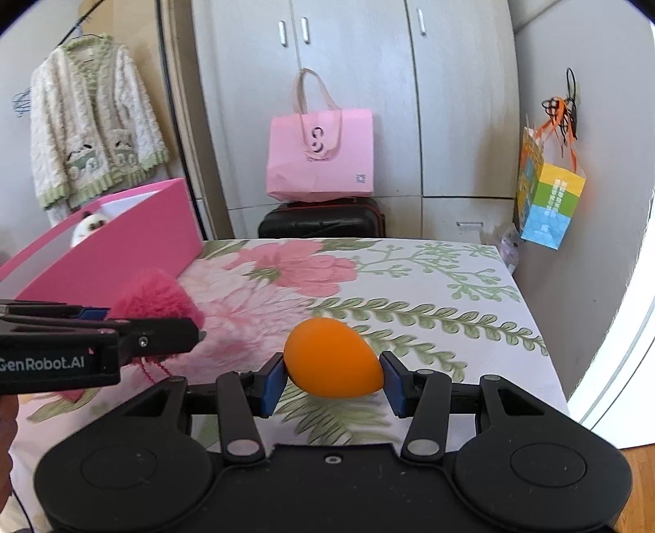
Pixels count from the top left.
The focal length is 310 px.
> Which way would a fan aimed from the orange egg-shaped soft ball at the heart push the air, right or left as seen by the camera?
left
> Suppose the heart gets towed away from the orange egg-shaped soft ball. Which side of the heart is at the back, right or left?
right
